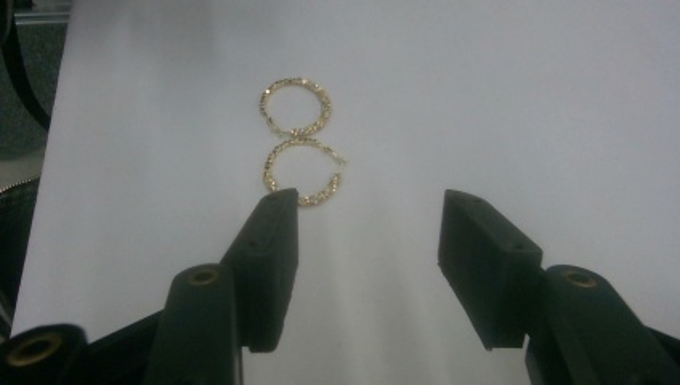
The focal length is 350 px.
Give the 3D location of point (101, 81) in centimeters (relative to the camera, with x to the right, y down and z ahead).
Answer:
(-14.4, -6.8, 21.0)

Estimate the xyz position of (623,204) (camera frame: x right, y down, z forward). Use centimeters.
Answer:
(18.5, 0.8, 22.5)

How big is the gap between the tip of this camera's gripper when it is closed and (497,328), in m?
0.05

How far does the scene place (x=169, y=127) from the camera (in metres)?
0.20

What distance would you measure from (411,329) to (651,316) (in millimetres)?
142

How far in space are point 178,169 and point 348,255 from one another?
0.11 metres

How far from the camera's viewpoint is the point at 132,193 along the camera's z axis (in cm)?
18.5

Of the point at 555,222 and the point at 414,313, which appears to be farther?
the point at 555,222

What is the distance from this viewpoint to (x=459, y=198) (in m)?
0.09

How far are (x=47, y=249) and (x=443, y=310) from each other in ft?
0.66

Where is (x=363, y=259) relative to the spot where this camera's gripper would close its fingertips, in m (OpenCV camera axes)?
(0.004, 0.029, 0.074)

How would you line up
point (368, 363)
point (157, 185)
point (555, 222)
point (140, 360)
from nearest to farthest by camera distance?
point (140, 360) → point (368, 363) → point (157, 185) → point (555, 222)

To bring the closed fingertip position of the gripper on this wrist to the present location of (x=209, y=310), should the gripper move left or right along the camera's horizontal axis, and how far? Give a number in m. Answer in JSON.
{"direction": "left", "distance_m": 0.031}

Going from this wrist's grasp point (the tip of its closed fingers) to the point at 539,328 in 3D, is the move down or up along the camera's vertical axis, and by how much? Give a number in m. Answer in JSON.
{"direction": "down", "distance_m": 0.020}

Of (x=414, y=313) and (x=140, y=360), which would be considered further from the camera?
(x=414, y=313)

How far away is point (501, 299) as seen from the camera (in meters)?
0.07

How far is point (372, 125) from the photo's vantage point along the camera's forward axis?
0.22 meters

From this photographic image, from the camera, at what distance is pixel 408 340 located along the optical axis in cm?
17.3

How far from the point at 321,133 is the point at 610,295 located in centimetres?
17.2

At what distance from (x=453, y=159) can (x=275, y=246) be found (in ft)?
0.56

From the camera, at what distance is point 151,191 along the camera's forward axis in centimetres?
18.6

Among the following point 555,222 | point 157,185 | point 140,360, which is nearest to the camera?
point 140,360

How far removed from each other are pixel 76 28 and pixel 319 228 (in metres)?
0.20

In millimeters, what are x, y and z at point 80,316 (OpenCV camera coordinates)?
(-119, 57, 159)

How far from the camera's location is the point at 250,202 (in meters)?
0.19

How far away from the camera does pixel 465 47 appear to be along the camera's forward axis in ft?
0.86

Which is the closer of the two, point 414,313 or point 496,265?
point 496,265
